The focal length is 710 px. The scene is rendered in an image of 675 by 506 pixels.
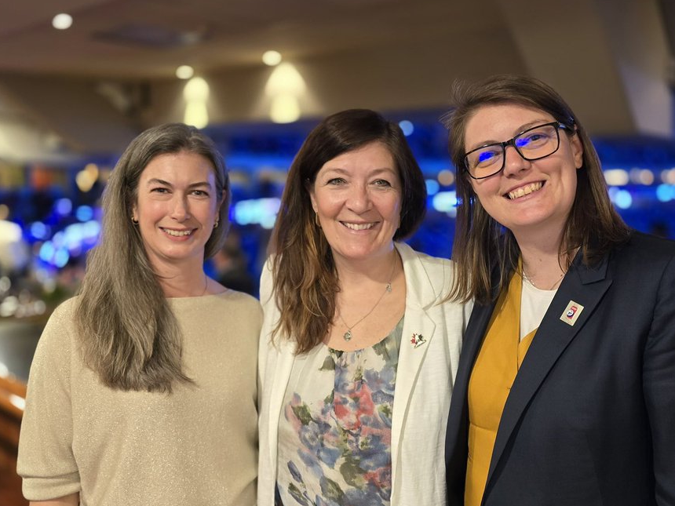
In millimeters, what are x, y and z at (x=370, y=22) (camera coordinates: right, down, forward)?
(276, -1928, 6047)

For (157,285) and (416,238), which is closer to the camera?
(157,285)

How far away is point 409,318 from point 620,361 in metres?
0.51

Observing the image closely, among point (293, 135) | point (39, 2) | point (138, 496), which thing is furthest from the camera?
point (293, 135)

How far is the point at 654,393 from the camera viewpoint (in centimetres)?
122

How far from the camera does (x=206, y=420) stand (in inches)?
65.0

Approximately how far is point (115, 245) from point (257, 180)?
9.33 m

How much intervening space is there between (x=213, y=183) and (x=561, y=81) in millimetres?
3668

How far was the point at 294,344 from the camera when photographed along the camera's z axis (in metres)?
1.70

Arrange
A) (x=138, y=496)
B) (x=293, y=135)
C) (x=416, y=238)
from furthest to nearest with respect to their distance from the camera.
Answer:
(x=293, y=135) → (x=416, y=238) → (x=138, y=496)

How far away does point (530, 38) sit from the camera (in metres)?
4.60

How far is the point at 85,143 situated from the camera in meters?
10.0

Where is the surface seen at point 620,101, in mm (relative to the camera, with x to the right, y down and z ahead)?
(1863, -996, 4670)

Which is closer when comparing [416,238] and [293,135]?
[416,238]

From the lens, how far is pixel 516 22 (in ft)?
14.9

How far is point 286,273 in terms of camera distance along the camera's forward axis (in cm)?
185

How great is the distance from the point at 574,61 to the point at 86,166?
13775 mm

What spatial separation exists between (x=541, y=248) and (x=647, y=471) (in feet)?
1.55

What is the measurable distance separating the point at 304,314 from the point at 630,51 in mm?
3850

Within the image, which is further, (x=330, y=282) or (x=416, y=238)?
(x=416, y=238)

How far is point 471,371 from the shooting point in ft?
4.91

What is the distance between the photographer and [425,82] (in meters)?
6.68

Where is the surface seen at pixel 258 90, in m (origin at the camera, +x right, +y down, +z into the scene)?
(-0.88, -1.82, 8.12)
